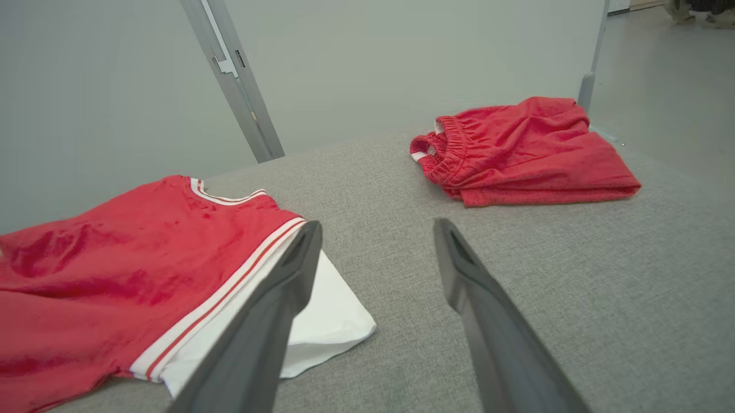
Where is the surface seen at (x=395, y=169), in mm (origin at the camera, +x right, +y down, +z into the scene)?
(34, -42, 329)

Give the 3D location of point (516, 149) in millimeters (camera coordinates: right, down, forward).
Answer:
(139, -52, 263)

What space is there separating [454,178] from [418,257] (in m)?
0.08

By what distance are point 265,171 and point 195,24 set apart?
0.41m

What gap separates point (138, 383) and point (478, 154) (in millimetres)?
304

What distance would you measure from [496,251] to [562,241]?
50 millimetres

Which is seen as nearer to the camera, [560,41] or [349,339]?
[349,339]

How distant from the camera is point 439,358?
164 millimetres

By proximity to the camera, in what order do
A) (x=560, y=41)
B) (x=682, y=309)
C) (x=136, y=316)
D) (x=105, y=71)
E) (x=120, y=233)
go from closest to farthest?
(x=682, y=309) → (x=136, y=316) → (x=120, y=233) → (x=105, y=71) → (x=560, y=41)

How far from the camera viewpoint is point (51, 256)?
27.2 centimetres

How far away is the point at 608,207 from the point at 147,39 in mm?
795

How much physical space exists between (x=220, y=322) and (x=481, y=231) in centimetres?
20.8

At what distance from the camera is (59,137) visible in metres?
0.60

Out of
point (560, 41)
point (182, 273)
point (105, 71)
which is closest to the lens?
point (182, 273)

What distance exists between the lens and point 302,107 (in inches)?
27.78

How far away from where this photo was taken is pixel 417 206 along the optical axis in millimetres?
267

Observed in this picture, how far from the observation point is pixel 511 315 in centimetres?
6.8

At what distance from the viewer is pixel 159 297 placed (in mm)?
222

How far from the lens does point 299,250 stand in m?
0.09

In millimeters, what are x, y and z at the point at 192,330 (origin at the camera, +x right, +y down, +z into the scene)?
(-118, 85, 190)

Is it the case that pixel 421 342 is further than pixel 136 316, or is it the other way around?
pixel 136 316

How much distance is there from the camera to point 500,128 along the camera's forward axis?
28.4 cm

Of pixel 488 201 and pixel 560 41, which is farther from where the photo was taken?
pixel 560 41
